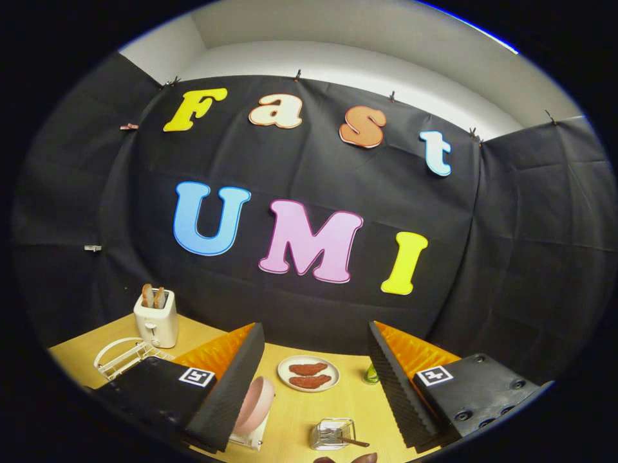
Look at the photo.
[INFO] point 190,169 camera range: 29 inches
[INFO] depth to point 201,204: 29 inches
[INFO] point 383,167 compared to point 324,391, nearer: Point 324,391
